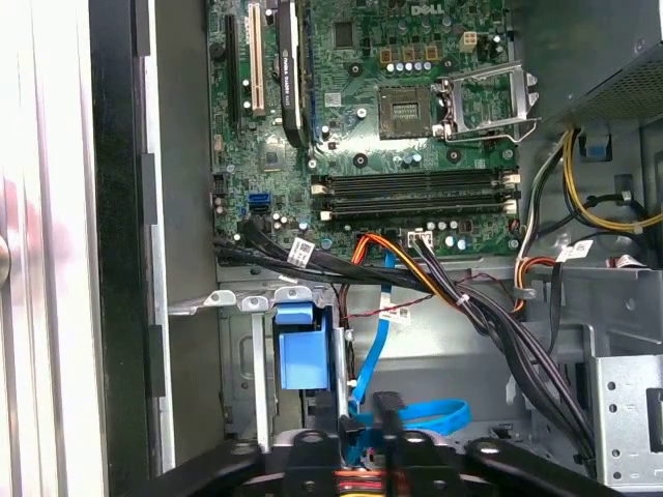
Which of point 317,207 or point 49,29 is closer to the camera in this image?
point 317,207

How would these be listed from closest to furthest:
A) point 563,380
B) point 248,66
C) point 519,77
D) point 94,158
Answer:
point 94,158, point 563,380, point 519,77, point 248,66

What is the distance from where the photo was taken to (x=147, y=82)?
0.184m

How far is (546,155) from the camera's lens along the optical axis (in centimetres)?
33.9

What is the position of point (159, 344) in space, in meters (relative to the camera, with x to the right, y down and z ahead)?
(-0.075, 0.041, 0.182)

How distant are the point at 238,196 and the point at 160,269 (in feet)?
0.527

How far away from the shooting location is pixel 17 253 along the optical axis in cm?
35.9

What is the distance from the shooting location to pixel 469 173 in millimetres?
324

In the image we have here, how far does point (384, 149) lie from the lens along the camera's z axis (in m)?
0.334

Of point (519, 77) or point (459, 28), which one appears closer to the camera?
point (519, 77)

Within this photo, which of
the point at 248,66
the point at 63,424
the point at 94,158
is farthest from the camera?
the point at 63,424

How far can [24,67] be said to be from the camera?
1.184ft

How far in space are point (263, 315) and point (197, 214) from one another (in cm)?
12.8

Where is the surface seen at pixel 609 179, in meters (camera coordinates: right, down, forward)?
(0.233, -0.061, 0.338)

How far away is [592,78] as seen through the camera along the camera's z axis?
242 millimetres

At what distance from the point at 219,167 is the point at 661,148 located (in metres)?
0.357

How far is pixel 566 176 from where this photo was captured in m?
0.306

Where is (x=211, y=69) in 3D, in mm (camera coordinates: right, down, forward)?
(-97, -152, 339)

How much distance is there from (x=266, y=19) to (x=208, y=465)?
1.116 ft

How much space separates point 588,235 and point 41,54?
0.489 meters

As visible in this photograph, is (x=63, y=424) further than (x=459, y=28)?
Yes

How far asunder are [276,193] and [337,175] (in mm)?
52

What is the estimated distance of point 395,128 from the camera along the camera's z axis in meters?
0.333
